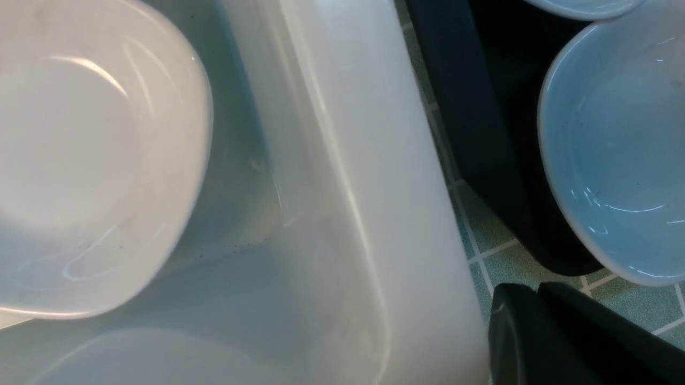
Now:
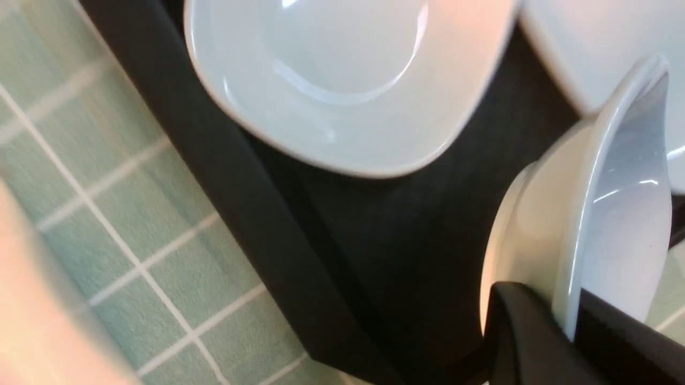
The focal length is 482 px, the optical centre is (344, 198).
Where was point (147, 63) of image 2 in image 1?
out of view
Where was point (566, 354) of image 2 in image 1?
on the gripper
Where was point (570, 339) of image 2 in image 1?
on the gripper
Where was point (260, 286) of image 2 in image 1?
[407, 126]
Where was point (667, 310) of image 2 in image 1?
out of view
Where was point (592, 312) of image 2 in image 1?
on the gripper
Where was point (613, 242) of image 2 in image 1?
out of view
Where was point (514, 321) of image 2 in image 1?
on the gripper
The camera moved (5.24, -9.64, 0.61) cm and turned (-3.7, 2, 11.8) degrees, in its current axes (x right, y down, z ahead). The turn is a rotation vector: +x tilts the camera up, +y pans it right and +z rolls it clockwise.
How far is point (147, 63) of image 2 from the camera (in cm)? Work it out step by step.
Same point in image 1: out of view, so can't triangulate
Depth by eye ≈ 18.6 cm
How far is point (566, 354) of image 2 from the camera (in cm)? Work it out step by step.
Same point in image 1: it moves with the camera, so can't triangulate
Depth by eye ≈ 8.8 cm
